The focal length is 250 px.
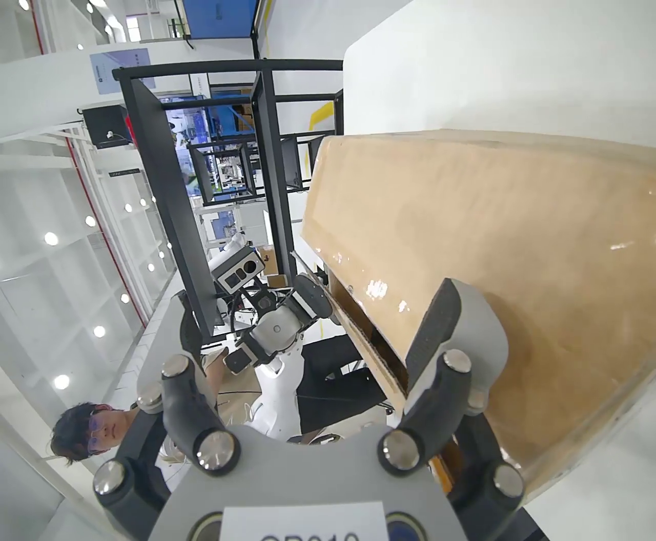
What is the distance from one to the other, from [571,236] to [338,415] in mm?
931

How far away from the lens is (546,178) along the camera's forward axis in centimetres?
8.6

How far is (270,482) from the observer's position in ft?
0.183

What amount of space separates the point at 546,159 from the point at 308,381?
3.025ft

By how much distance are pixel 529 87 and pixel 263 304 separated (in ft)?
1.309

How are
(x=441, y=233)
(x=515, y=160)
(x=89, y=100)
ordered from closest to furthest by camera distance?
(x=515, y=160) < (x=441, y=233) < (x=89, y=100)

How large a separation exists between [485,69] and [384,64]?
210mm

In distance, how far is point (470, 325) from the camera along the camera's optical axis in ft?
0.255

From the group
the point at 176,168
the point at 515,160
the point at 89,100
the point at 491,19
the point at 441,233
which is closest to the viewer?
the point at 515,160

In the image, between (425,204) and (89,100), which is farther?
(89,100)

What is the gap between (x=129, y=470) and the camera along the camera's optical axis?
6.2 centimetres

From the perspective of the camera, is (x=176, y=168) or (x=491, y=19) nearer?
(x=491, y=19)

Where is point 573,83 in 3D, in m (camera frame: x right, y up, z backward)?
(0.215, 0.158, -0.180)

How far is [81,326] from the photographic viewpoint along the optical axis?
3799 millimetres

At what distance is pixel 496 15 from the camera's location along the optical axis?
0.713 ft

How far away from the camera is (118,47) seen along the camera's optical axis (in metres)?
2.631

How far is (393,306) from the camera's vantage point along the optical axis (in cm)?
16.0

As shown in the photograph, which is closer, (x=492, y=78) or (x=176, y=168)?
(x=492, y=78)

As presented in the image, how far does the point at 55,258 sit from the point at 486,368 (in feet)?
17.180

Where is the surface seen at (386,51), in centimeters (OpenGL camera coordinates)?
(11.1, 36.2, -38.5)

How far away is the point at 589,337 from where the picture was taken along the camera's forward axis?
0.259 feet

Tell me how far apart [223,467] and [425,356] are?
66mm

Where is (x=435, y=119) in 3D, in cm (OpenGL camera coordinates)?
(16.1, 20.8, -32.8)
